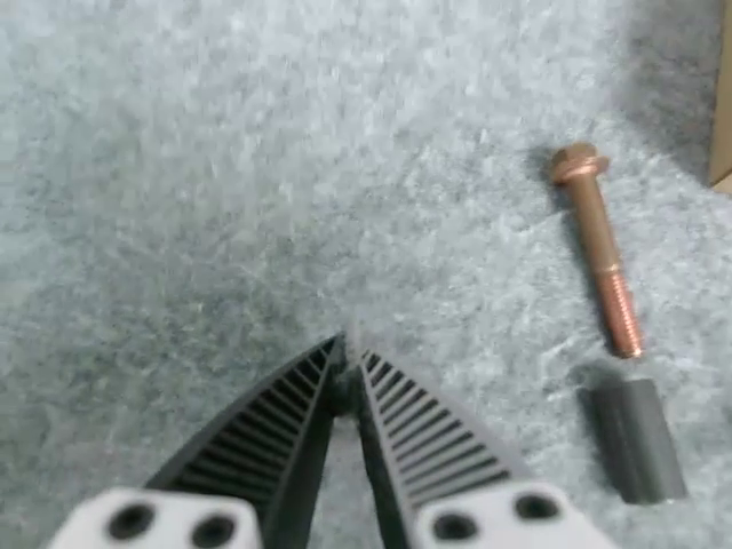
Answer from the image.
<question>Need to know the nearer one: the dark sleeve at (636,439) or the spot at pixel (144,119).</question>
<answer>The dark sleeve at (636,439).</answer>
<question>How far from the camera would you say the copper bolt at (595,245) is in inches?</question>
<answer>6.8 inches.</answer>
<question>I'd like to know the distance between the spot at pixel (452,63) and the spot at pixel (485,367). (in inches)</question>
<answer>4.7 inches.</answer>
<question>How far apart are the copper bolt at (595,245) and the dark sleeve at (636,439) in real space, point to point in inches?</question>
<answer>2.4 inches.</answer>
<question>What's the z-distance of the spot at pixel (485,367) from the camera in inches?</question>
<answer>6.5 inches.</answer>
<question>What's the camera's distance to the spot at pixel (575,495) in inches?</question>
<answer>6.0 inches.</answer>
<question>How far is the spot at pixel (509,229) to the spot at pixel (575,495) in inches?</question>
<answer>3.4 inches.</answer>
<question>I'd like to know which is nearer the camera: the spot at pixel (452,63) or the spot at pixel (370,332).</question>
<answer>The spot at pixel (370,332).</answer>
